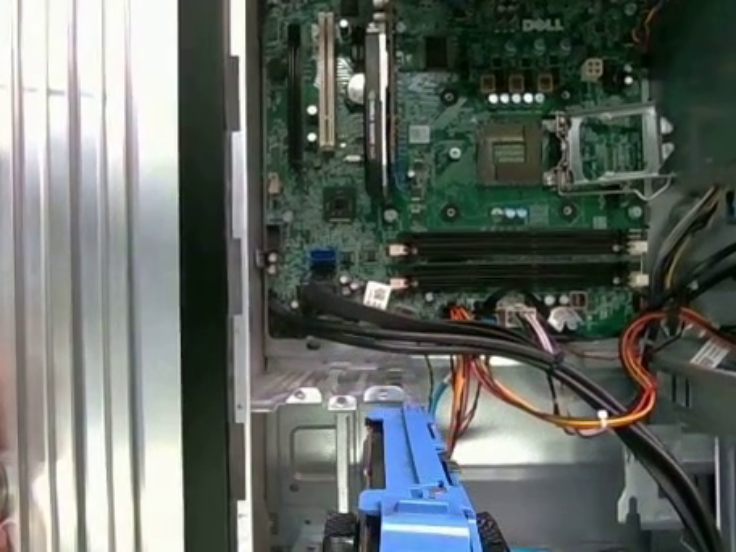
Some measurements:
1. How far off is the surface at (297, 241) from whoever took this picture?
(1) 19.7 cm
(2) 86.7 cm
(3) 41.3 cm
3
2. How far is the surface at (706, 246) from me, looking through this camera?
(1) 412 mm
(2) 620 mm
1
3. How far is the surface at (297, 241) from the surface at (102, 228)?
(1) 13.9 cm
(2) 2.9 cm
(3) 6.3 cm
1
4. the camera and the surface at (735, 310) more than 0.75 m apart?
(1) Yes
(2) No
2
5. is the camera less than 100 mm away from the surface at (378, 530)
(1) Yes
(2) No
2
